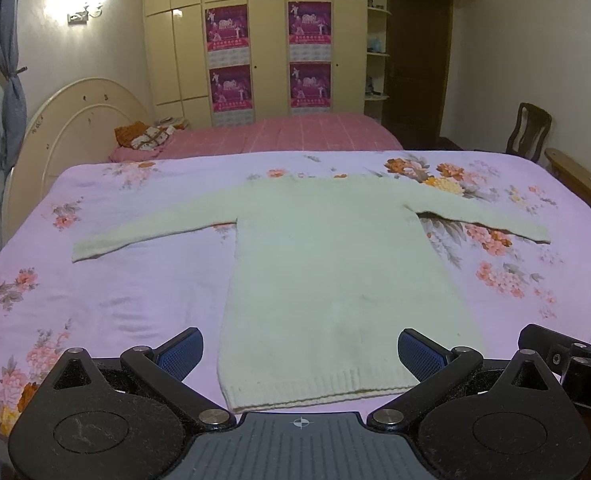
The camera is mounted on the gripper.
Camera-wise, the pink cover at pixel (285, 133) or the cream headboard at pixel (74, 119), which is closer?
Pretty sure it's the cream headboard.

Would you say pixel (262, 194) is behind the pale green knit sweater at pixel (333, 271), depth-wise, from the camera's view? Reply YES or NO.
YES.

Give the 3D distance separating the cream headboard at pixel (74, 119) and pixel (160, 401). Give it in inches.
They're about 75.0 inches apart.

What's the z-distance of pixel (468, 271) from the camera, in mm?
It's 458 millimeters away.

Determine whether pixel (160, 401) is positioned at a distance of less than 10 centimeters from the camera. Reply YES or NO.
YES.

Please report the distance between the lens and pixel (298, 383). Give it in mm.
Around 317 millimeters.

